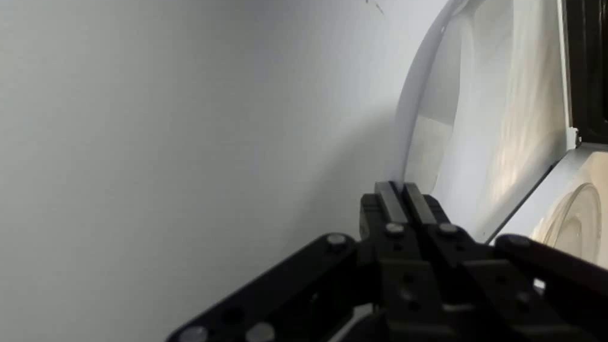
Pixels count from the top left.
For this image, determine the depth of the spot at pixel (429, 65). Somewhere near 17.5 centimeters.
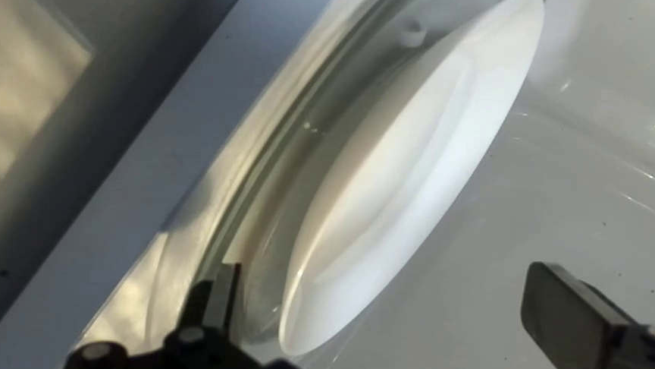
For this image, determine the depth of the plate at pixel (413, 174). Somewhere near 29.5 centimeters.
